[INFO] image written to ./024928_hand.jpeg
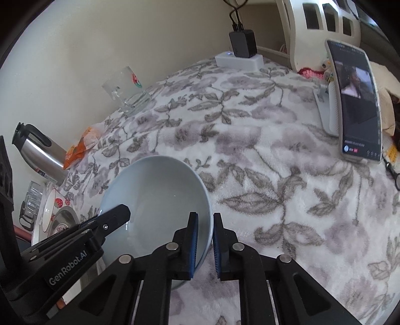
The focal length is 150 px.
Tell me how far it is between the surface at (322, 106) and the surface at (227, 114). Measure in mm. Approximately 157 mm
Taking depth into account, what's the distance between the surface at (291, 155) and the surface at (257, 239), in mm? Approximately 100 mm
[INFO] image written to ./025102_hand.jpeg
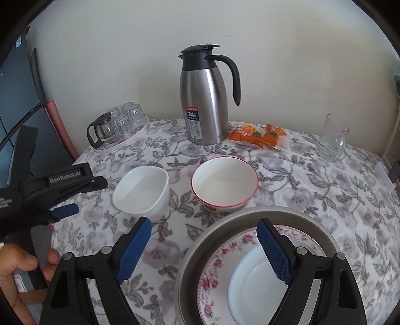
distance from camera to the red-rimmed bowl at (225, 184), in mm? Approximately 317 mm
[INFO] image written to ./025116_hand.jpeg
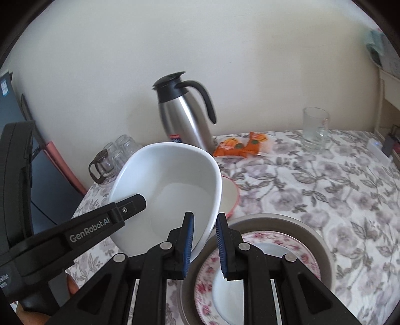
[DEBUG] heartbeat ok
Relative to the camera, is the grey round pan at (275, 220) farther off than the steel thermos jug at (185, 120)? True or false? False
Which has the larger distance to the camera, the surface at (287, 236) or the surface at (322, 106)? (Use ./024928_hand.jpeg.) The surface at (322, 106)
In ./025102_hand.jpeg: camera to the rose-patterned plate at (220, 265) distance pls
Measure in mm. Approximately 177 mm
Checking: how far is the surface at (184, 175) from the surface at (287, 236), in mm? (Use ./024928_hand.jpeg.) Approximately 111 mm
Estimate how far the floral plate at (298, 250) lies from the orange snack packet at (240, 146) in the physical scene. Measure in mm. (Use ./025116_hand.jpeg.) Approximately 310 mm
